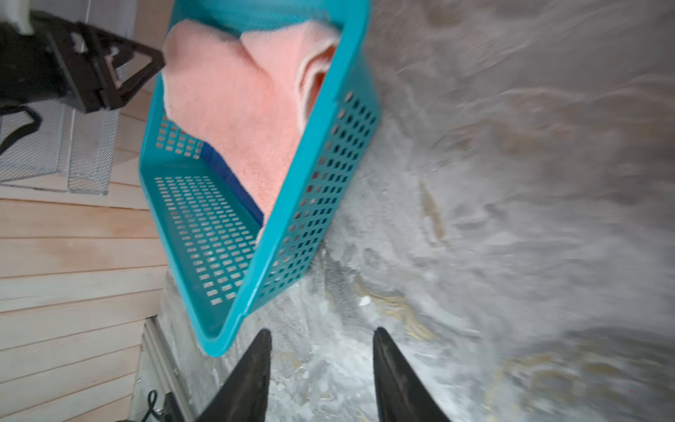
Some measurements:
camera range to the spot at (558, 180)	0.14 m.
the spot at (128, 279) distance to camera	0.56 m.
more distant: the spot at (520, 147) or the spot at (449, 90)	The spot at (449, 90).
